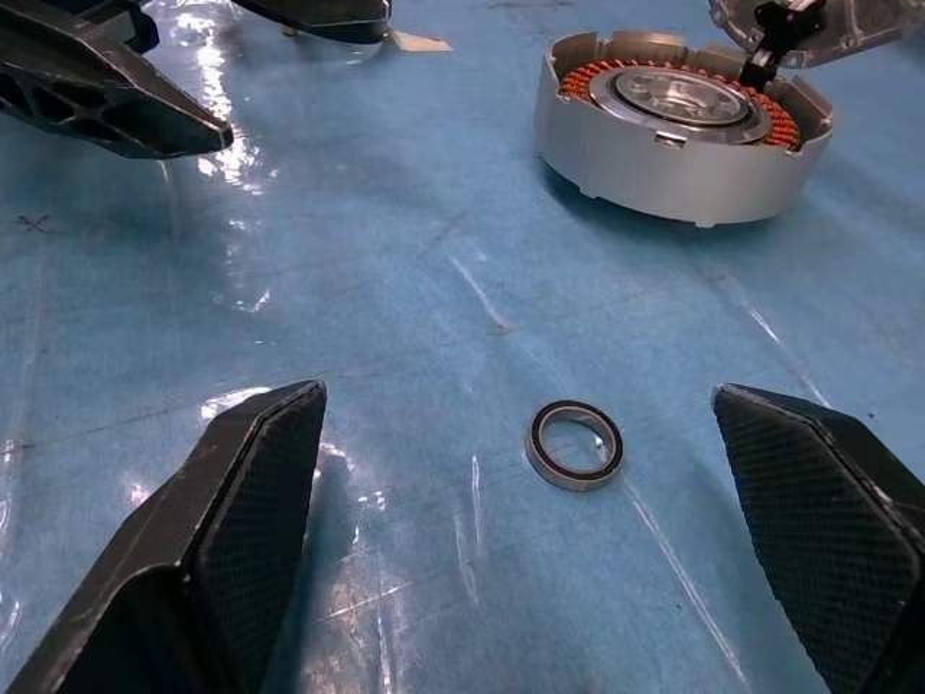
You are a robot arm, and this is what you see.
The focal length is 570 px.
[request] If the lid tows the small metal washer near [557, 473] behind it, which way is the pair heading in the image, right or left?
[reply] right
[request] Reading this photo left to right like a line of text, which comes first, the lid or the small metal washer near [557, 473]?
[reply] the small metal washer
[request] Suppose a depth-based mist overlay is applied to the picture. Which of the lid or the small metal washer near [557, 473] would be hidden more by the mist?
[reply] the lid
